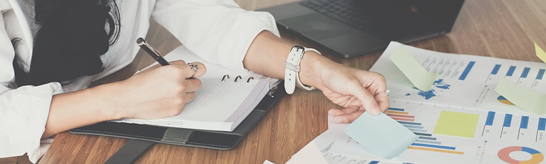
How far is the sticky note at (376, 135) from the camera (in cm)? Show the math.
Opposite edges: (357, 118), (405, 150)
Actual size ≈ 8.9 cm
Size in pixels = sqrt((405 - 357)^2 + (150 - 118)^2) = 58 px
Focal length ≈ 560 px
Distance = focal length * actual size / size in pixels = 560 * 8.9 / 58 = 85.9 cm
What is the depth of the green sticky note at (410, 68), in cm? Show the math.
Opposite edges: (392, 52), (432, 85)
Actual size ≈ 10.0 cm
Size in pixels = sqrt((432 - 392)^2 + (85 - 52)^2) = 52 px
Distance = focal length * actual size / size in pixels = 560 * 10.0 / 52 = 107.7 cm
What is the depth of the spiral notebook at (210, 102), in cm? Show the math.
Opposite edges: (112, 121), (279, 82)
Actual size ≈ 30.0 cm
Size in pixels = sqrt((279 - 112)^2 + (121 - 82)^2) = 171 px
Distance = focal length * actual size / size in pixels = 560 * 30.0 / 171 = 98.2 cm
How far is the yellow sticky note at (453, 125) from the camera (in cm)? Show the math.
Opposite edges: (437, 121), (476, 126)
Actual size ≈ 6.5 cm
Size in pixels = sqrt((476 - 437)^2 + (126 - 121)^2) = 39 px
Distance = focal length * actual size / size in pixels = 560 * 6.5 / 39 = 93.3 cm
